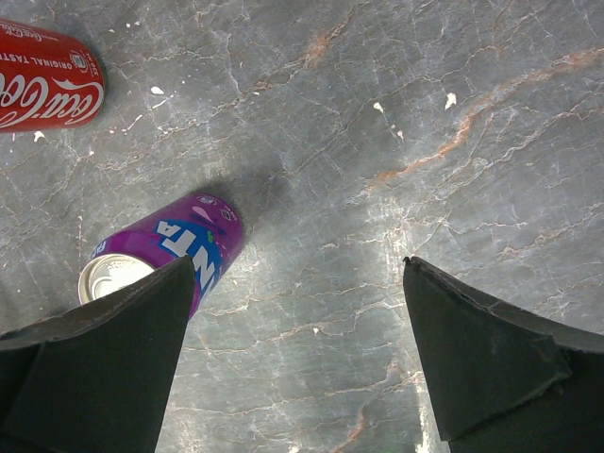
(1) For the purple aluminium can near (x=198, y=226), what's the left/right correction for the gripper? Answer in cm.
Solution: 6.2 cm left.
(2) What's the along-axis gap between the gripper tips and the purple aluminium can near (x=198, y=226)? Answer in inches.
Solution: About 2.5 in.
